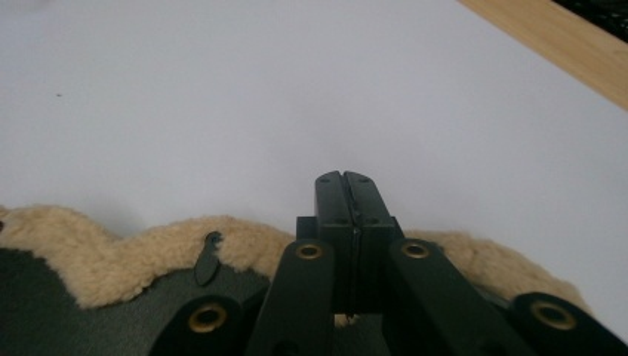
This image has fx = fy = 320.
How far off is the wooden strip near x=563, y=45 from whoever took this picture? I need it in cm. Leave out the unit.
22.9
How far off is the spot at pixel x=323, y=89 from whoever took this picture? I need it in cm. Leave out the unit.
19.9
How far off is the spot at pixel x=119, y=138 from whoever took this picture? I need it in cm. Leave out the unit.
17.9
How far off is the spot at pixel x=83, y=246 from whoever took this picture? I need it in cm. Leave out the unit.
12.6
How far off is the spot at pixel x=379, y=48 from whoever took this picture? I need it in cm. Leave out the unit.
21.9
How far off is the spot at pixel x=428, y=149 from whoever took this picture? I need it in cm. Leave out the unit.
18.2
